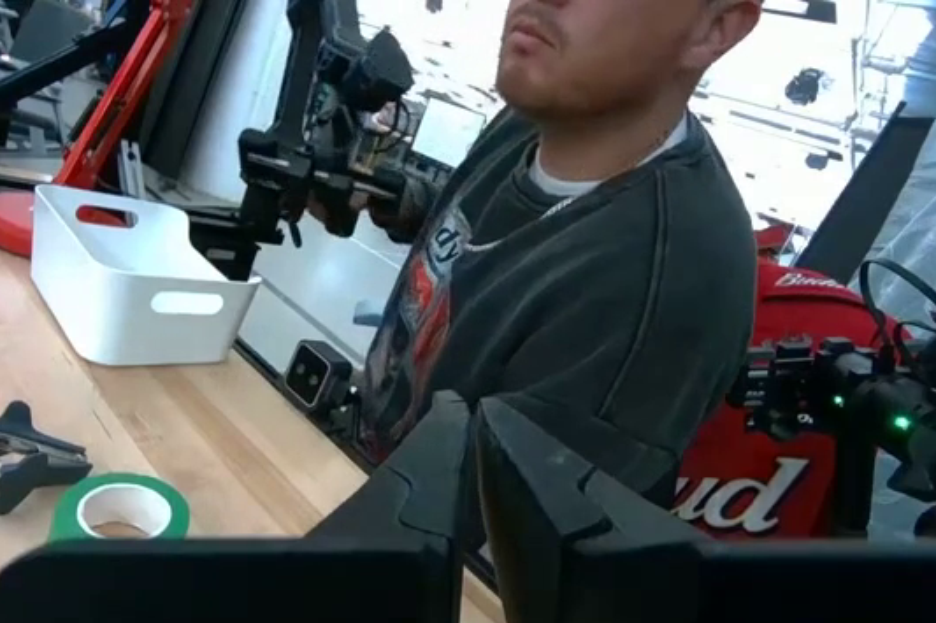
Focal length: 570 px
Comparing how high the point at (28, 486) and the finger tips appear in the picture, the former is lower.
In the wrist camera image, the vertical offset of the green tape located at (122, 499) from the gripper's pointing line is 13.4 centimetres down.
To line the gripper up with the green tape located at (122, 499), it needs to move 16.9 centimetres left.
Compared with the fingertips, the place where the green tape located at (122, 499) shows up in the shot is lower.
